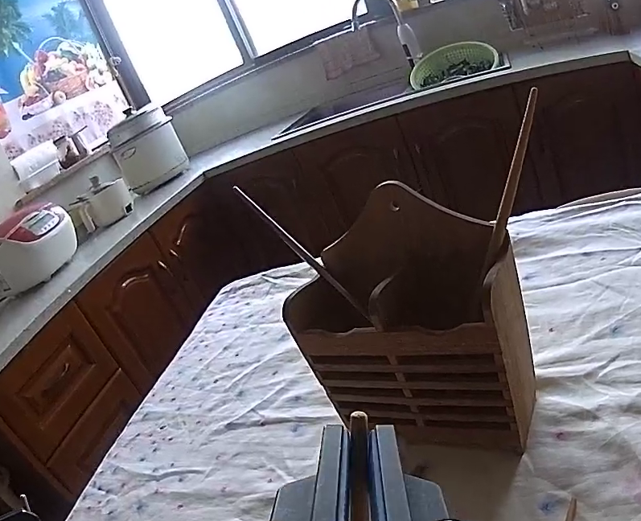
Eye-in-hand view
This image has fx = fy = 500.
The surface at (67,262) has a depth from the camera of 1.36 m.
The surface at (250,248) appears at a camera distance of 1.79 m.
Measured from the camera, the closer of the surface at (264,177) and the surface at (479,421) is the surface at (479,421).
Looking at the surface at (543,395) and the surface at (131,158), the camera sits closer to the surface at (543,395).
Relative to the camera, the surface at (66,280) sits at a depth of 1.20 m.
Straight-line distance, the surface at (67,262) to the surface at (66,280): 0.19 m.
